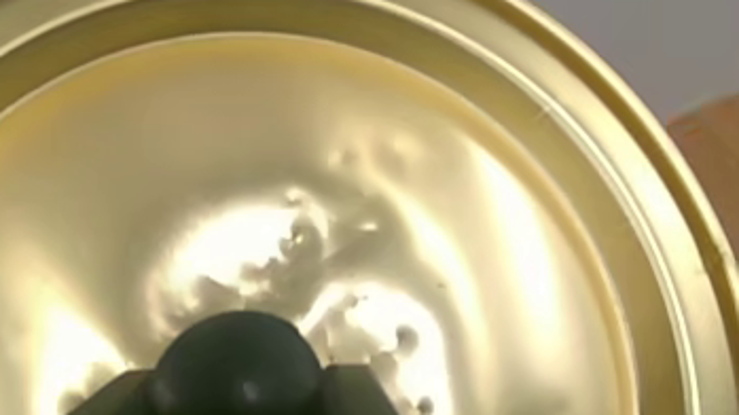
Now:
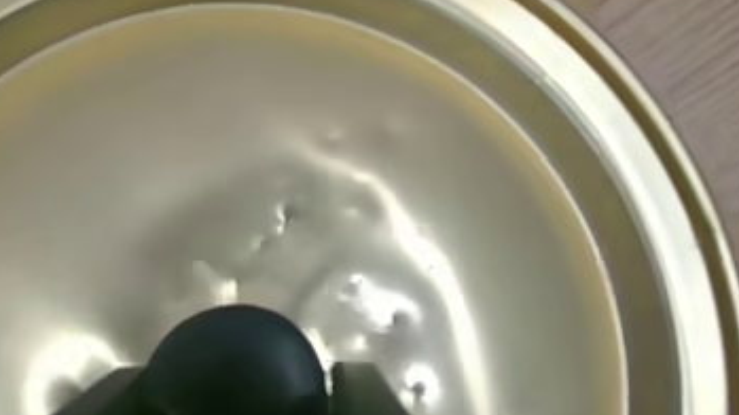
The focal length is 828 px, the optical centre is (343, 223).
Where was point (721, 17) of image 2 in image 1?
out of view
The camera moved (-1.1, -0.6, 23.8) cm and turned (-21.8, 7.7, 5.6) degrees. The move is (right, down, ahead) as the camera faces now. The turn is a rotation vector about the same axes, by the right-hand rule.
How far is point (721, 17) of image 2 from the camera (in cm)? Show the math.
Match in image 1: out of view, so can't triangulate
Estimated depth: about 22.6 cm
